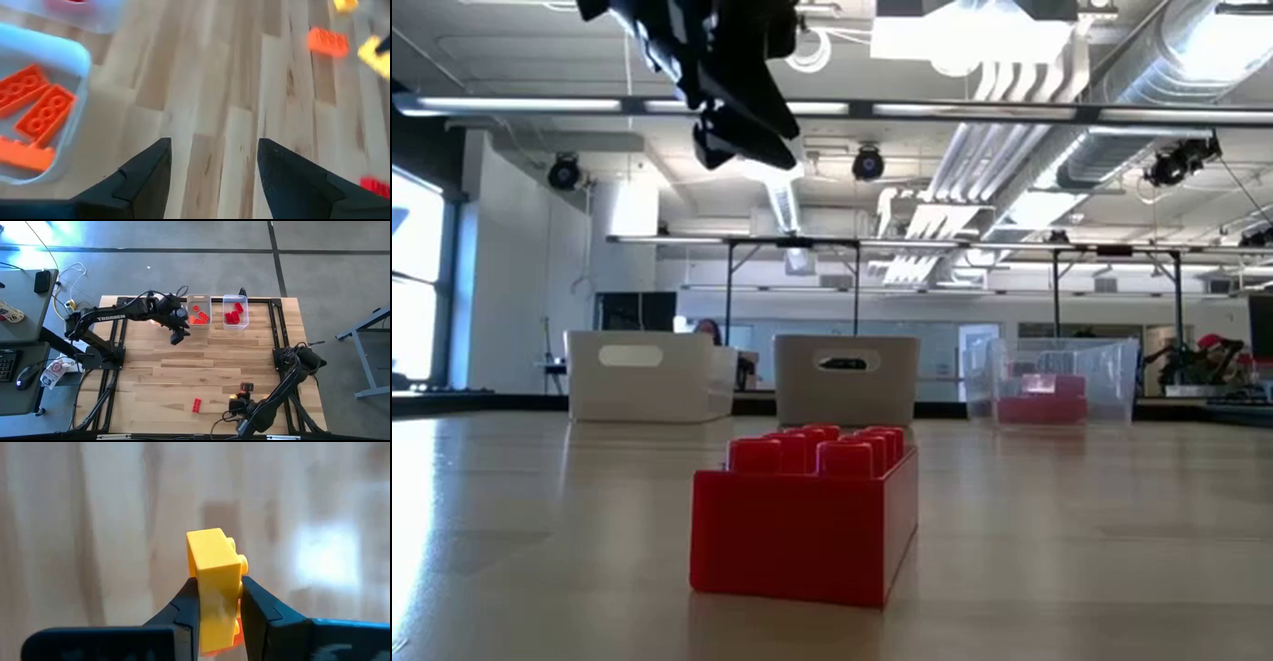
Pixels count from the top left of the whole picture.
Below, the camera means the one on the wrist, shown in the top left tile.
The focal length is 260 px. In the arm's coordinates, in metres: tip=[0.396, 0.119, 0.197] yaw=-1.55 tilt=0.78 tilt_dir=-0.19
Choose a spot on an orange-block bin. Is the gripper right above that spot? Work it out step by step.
Orange-block bin: at (16, 50)
Going straight down, the gripper lands at: (168, 194)
Offset right in the image ≈ -0.178 m
Offset up in the image ≈ 0.144 m
Image right, in the arm's axes = (cos(yaw), sin(yaw)) = (cos(-1.55), sin(-1.55)) = (0.021, -1.000)
Image up, in the arm's axes = (-sin(yaw), cos(yaw)) = (1.000, 0.021)
Move = offset right × image right + offset up × image up = -0.178 × (0.021, -1.000) + 0.144 × (1.000, 0.021) = (0.140, 0.181) m
Goal = tip + move = (0.396, 0.119) + (0.140, 0.181) = (0.536, 0.300) m
Length of the move = √(0.140² + 0.181²) = 0.229 m
Lined up (within 0.02 m)? 0.229 ≥ 0.02, so no
